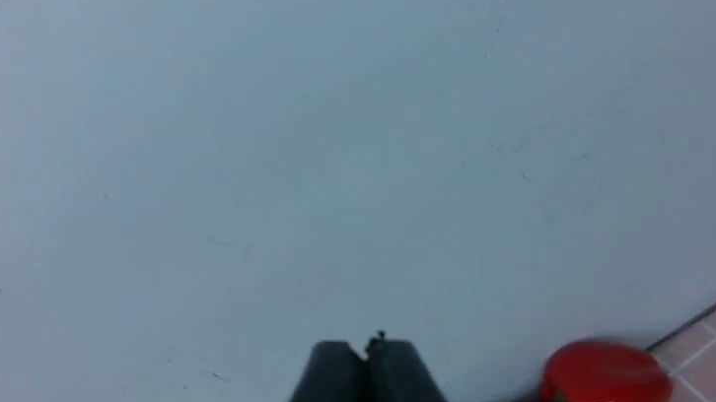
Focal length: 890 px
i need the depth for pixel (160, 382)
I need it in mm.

Roughly 420mm

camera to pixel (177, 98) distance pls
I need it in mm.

Roughly 330mm

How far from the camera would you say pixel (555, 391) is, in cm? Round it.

Roughly 62cm

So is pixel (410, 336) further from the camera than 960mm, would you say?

No

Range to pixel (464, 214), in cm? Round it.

Roughly 46cm

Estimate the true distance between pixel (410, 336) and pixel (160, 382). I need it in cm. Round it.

Roughly 15cm

